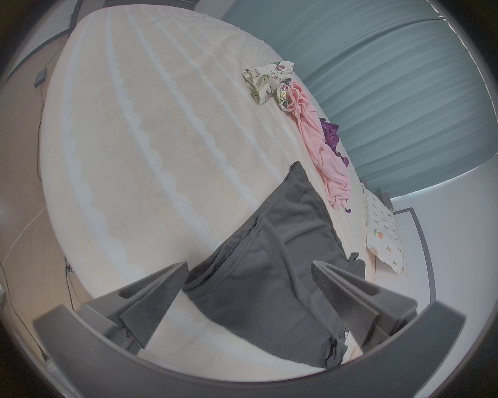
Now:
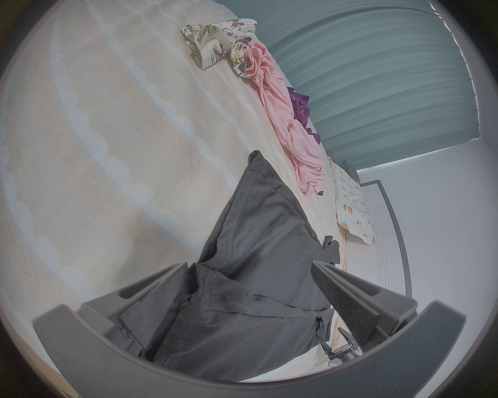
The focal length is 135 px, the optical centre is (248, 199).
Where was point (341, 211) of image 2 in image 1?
[371, 236]
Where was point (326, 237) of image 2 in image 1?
[352, 253]
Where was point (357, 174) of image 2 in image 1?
[391, 202]
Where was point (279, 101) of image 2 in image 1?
[313, 130]
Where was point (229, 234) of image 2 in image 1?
[275, 209]
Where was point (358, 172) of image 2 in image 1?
[392, 200]
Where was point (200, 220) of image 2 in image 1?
[259, 194]
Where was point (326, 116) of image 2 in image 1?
[359, 143]
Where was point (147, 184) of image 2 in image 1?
[235, 166]
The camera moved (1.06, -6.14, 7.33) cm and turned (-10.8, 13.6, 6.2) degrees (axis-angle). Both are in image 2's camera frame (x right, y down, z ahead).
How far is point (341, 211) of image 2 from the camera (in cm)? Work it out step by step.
Match in image 1: (371, 236)
Lens distortion: too large to triangulate
Estimated depth ~ 71.5 cm
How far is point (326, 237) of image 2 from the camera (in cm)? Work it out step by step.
Match in image 1: (352, 253)
Lens distortion: too large to triangulate
Estimated depth ~ 43.7 cm
